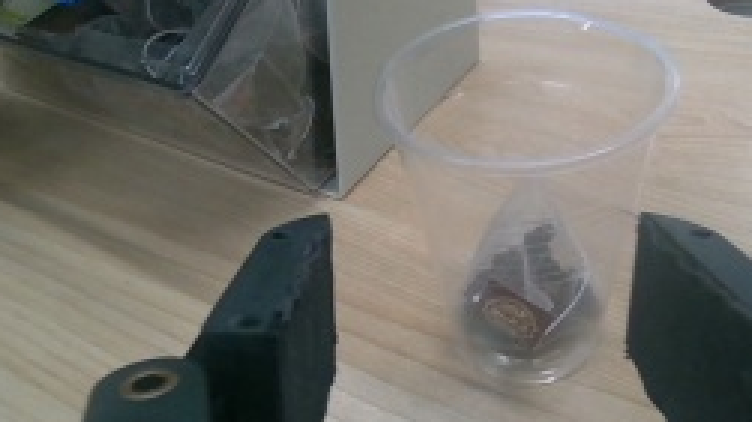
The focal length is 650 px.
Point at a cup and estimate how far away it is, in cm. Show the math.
Position in the image: (522, 97)
Opposite edges: (452, 332), (552, 12)
Apparent size = √((552 - 452)² + (332 - 12)²) = 335 px
True size ≈ 9.9 cm
Distance = focal length × true size / apparent size = 650 × 9.9 / 335 = 19.2 cm
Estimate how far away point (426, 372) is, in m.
0.207
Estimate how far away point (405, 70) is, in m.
0.173
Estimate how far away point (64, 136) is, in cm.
34.0
